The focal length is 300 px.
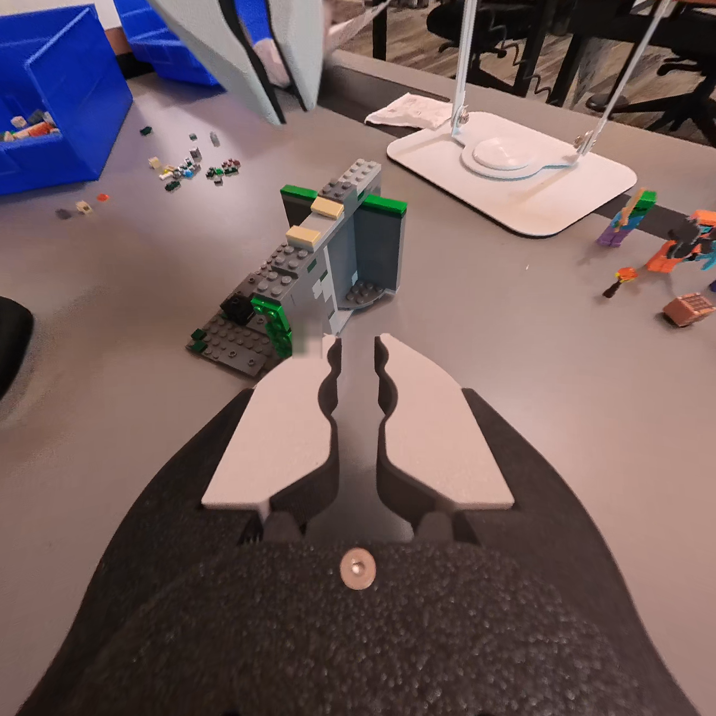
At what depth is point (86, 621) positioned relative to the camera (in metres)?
0.047

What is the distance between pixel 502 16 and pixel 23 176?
80.57 inches

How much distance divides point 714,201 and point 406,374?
15.36 inches

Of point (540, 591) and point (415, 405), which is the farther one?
point (415, 405)

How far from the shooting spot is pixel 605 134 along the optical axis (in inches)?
13.97

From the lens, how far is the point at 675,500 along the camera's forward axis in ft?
0.499

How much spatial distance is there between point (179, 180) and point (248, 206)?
0.112m

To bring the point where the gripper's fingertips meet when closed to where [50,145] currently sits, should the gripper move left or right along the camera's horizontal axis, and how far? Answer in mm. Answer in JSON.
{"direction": "left", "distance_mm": 322}

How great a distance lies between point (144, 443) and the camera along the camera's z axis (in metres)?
0.184

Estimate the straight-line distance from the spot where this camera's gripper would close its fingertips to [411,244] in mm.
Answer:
164

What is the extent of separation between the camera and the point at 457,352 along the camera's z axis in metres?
0.207

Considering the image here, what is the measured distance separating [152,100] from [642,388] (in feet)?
2.454

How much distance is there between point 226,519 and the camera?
0.060 meters

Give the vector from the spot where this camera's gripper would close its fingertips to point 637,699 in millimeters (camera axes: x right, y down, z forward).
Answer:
(35, 51, -106)

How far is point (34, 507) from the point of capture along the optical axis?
0.550ft

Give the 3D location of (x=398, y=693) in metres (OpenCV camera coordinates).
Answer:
(0.005, 0.042, 0.038)

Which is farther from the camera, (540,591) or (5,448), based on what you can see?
(5,448)

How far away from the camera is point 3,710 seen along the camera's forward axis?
0.410 ft

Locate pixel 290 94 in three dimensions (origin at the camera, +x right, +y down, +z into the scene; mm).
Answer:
(-107, -418, 476)

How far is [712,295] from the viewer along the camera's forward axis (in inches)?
8.67

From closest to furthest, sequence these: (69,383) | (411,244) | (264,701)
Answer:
1. (264,701)
2. (69,383)
3. (411,244)

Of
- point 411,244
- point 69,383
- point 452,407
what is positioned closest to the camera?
point 452,407

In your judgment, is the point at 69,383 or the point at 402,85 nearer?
the point at 69,383

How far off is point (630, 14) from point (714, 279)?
1501mm

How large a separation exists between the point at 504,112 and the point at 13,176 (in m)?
0.596

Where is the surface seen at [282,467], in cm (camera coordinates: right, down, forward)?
(-1.8, 2.6, 7.0)

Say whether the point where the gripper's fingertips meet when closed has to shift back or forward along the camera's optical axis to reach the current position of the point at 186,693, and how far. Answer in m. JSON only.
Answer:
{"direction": "back", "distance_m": 0.106}
